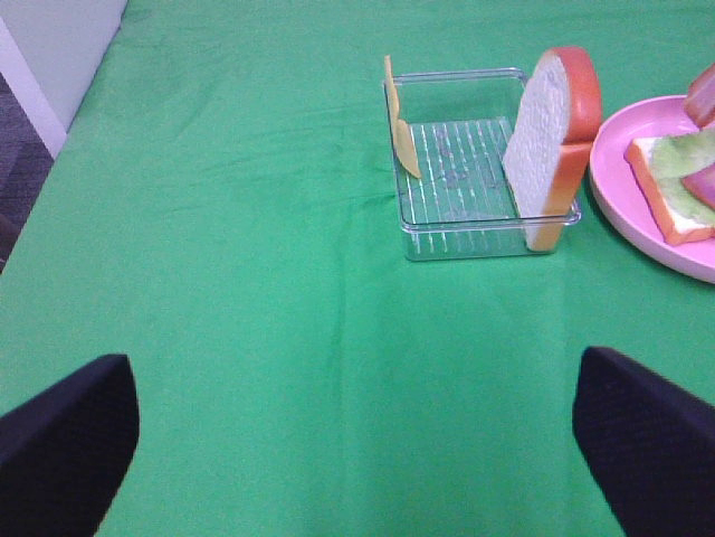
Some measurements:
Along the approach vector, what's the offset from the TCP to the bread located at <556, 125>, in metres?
It's 0.274 metres.
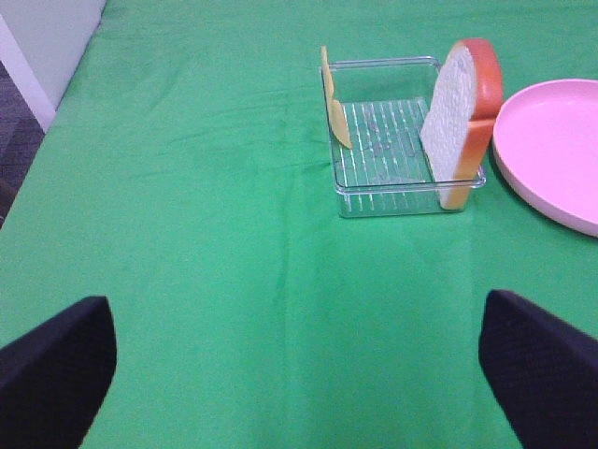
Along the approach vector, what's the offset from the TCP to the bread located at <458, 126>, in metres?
It's 0.286 metres.
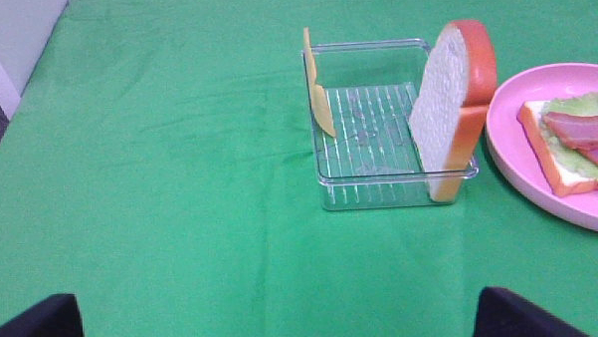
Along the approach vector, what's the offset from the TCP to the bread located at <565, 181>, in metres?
It's 0.300 metres.
